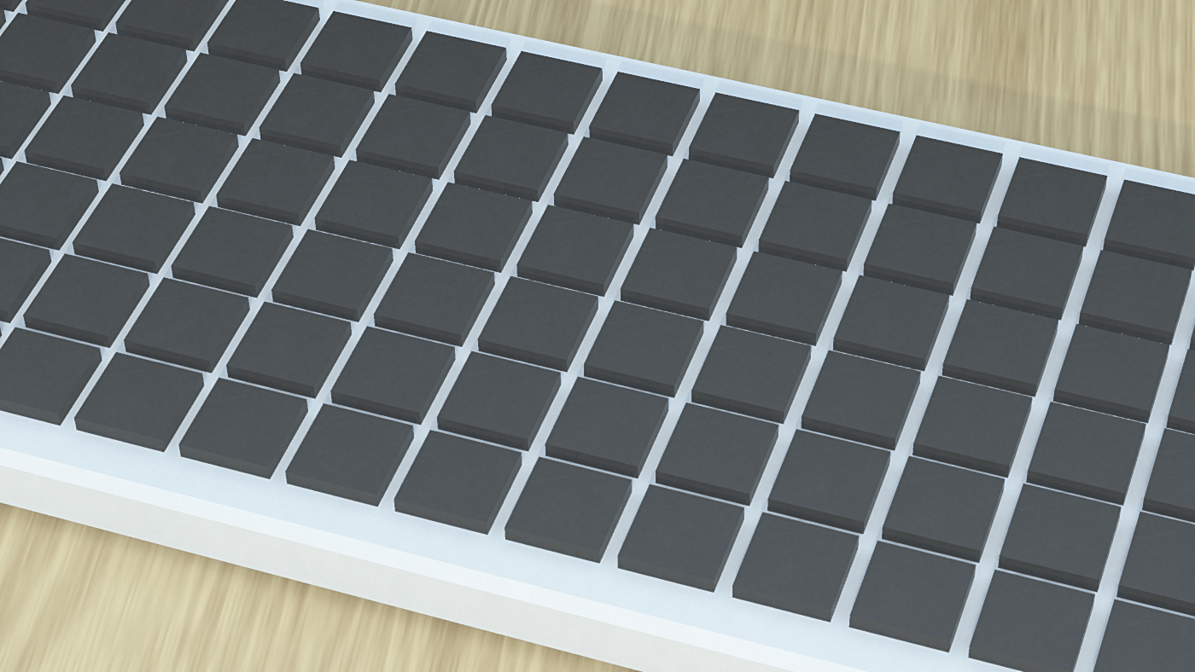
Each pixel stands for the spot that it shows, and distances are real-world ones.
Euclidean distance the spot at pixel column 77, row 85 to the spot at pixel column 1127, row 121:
197 mm.
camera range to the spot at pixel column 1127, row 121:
569 mm.
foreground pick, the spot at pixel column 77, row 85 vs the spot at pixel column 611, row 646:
The spot at pixel column 611, row 646.
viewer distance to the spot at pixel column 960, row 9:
593 mm.
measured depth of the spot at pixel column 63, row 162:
542 mm.
